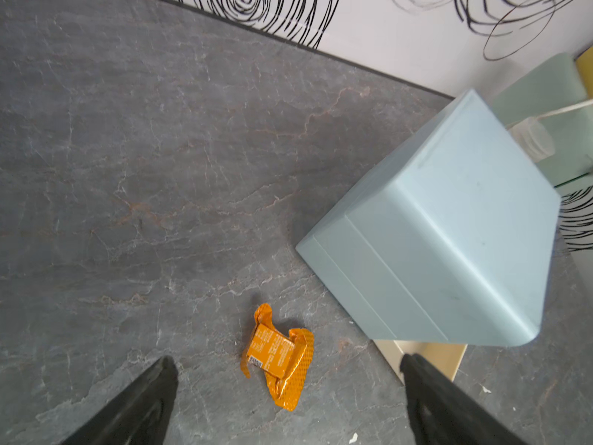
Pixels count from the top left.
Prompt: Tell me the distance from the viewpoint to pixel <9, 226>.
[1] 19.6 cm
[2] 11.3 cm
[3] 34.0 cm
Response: 1

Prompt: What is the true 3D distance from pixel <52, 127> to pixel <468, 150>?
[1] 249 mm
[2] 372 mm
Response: 2

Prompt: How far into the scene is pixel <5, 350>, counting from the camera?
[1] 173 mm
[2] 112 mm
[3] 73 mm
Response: 1

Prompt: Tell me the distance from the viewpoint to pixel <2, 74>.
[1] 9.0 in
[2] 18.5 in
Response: 1

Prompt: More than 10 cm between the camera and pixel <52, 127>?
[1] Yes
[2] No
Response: 1

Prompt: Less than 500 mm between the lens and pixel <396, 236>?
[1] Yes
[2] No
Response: 1

